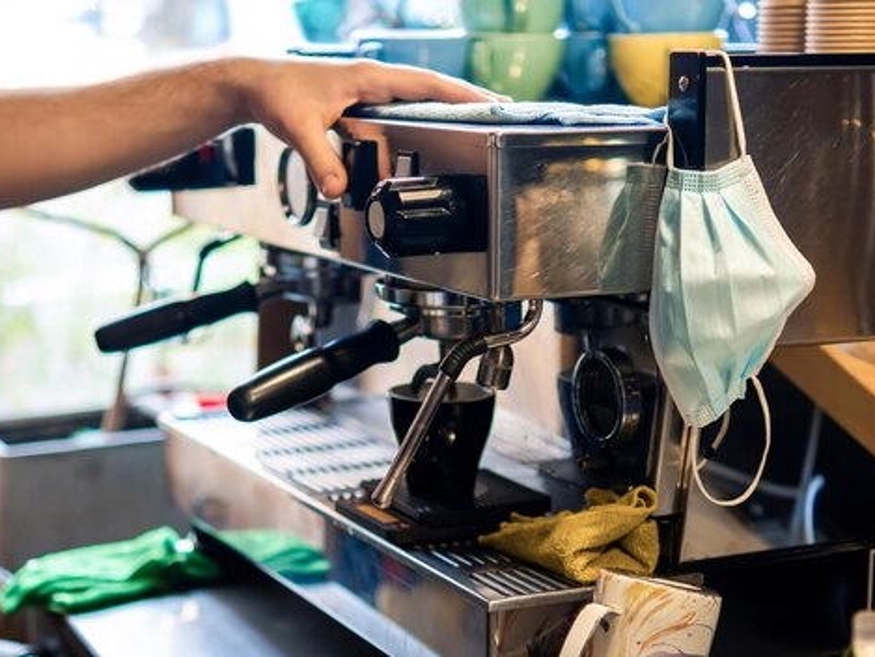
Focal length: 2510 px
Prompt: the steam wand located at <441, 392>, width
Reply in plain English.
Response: I'd put it at 0.01 metres.

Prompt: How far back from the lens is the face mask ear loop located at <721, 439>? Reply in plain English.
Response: 1.72 metres.

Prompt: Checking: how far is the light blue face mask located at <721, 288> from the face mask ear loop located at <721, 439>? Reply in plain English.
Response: Approximately 0.16 metres.

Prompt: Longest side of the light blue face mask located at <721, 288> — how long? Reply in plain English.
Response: Maybe 0.28 metres.

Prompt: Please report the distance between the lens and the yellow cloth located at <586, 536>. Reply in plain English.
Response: 1.68 metres or so.

